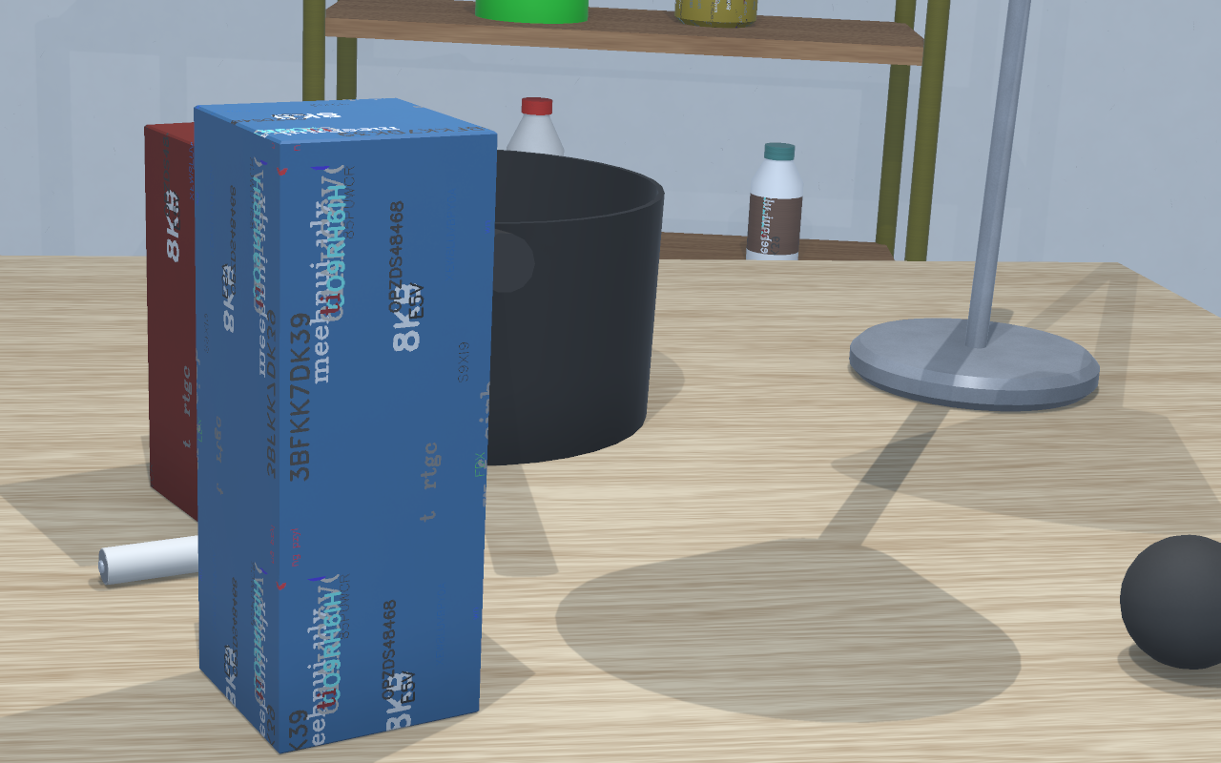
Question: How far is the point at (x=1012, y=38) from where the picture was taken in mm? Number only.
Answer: 1098

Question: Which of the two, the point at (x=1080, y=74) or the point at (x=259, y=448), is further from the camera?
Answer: point at (x=1080, y=74)

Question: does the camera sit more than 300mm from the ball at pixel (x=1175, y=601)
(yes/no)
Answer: yes

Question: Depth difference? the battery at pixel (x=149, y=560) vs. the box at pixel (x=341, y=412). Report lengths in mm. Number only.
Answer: 150

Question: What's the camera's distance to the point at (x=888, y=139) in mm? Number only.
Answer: 2111

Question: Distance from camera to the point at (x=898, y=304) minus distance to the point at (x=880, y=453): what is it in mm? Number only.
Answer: 299

